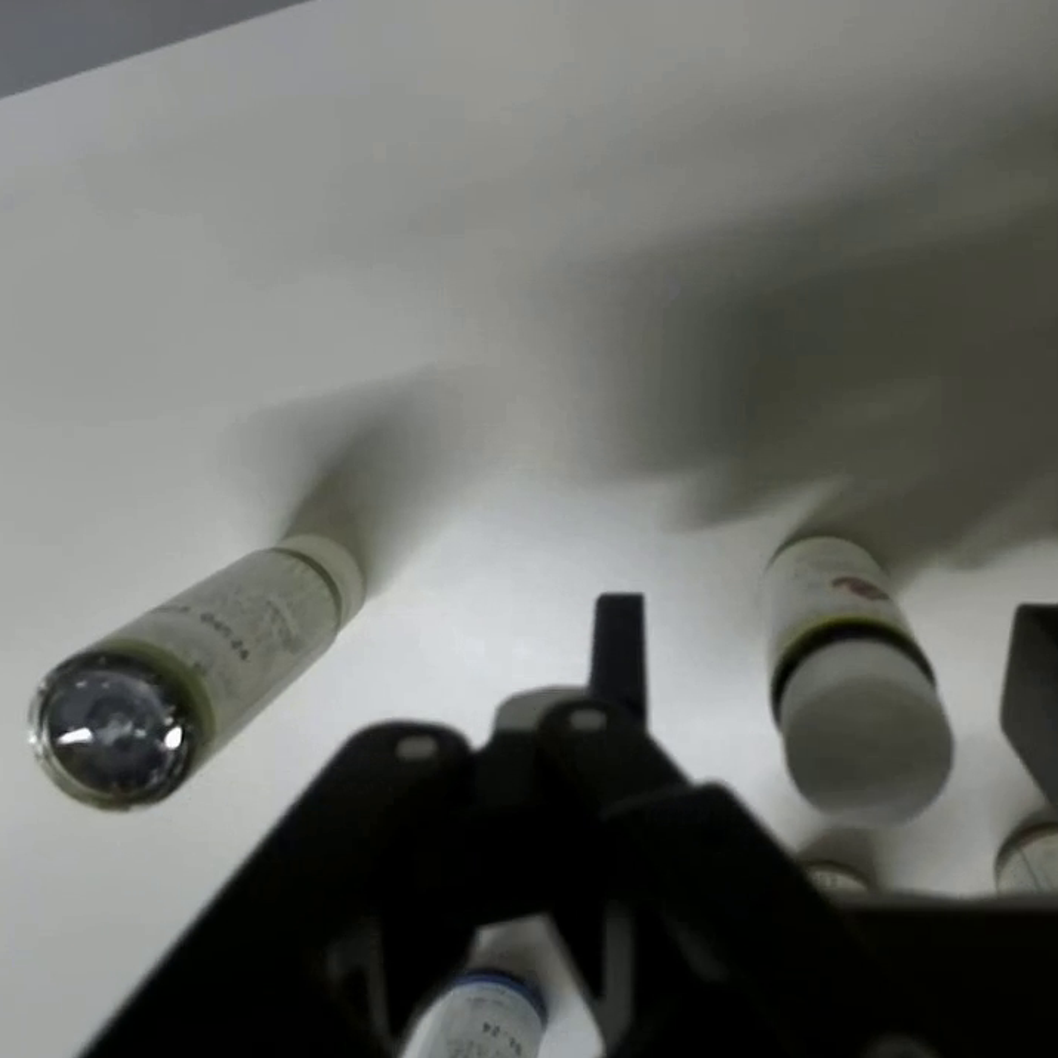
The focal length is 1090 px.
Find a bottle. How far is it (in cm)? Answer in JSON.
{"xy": [147, 700], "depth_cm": 14.8}
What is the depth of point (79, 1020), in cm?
25.4
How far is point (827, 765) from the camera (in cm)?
14.0
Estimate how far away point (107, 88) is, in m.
0.205
